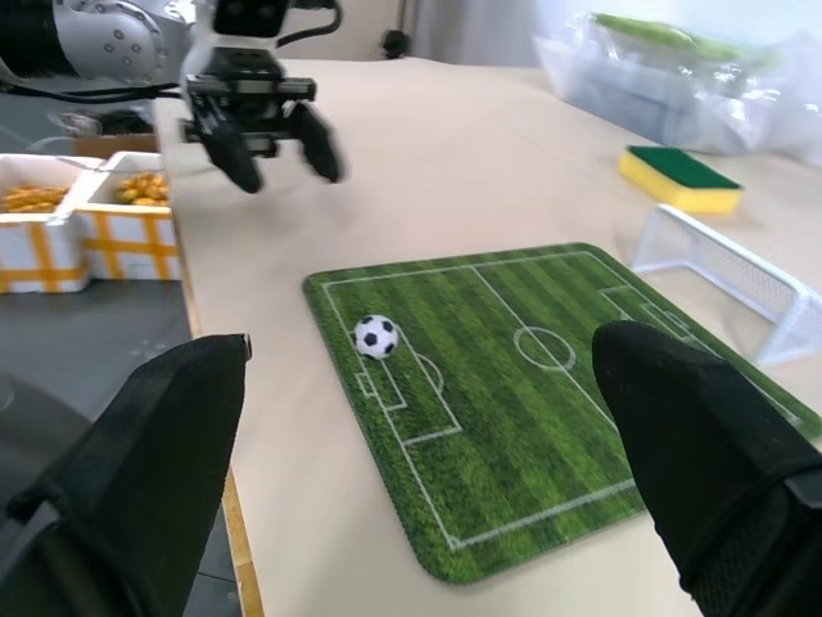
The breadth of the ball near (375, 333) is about 2.3 cm.
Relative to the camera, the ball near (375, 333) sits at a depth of 25.6 cm.
